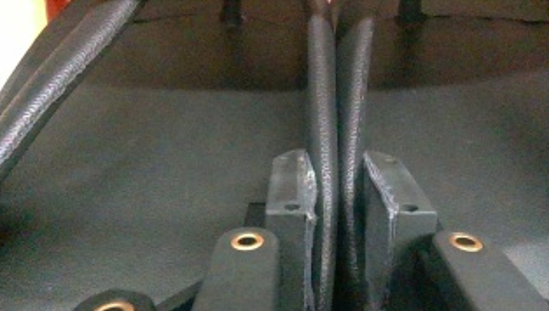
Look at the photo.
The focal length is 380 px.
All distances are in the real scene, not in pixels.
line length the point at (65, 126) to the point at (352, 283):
0.13 m
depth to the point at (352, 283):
0.09 m
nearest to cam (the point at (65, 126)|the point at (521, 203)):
the point at (521, 203)
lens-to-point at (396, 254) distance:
0.07 m
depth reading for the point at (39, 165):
0.14 m
